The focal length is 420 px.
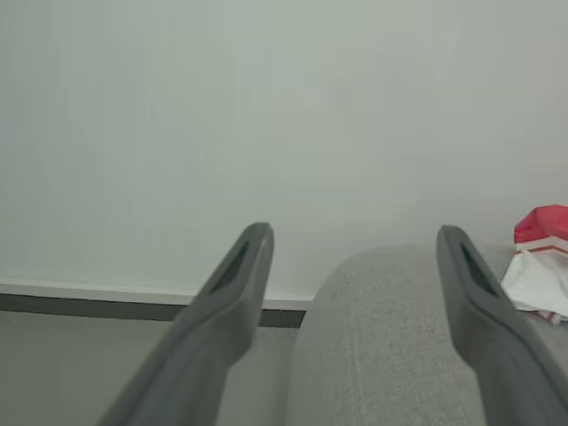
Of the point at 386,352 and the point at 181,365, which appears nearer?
the point at 181,365

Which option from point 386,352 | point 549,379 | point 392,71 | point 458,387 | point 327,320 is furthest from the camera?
point 392,71

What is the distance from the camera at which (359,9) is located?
536 mm

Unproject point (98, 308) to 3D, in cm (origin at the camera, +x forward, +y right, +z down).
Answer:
(79.8, -32.2, 16.8)

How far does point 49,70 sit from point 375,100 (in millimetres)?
445

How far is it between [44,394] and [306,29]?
25.28 inches

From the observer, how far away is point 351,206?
67.3cm

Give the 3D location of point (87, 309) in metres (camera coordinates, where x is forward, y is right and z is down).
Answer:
(0.801, -0.342, 0.170)

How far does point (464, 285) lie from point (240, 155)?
23.00 inches

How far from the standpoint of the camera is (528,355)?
6.4 centimetres

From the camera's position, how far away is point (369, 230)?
0.69 metres

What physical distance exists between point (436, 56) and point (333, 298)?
14.75 inches

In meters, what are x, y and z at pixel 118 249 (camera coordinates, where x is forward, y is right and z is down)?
(0.743, -0.269, 0.060)

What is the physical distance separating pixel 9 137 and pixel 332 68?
1.556 feet

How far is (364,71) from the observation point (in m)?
0.57

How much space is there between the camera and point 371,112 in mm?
598

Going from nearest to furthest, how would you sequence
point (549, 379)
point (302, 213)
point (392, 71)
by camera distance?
point (549, 379), point (392, 71), point (302, 213)

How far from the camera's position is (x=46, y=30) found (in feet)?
1.94

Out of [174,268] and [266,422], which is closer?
[266,422]

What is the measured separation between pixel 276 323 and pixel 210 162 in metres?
0.33

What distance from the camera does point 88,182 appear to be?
27.13 inches

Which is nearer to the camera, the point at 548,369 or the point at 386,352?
the point at 548,369

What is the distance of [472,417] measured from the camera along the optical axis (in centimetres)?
24.0
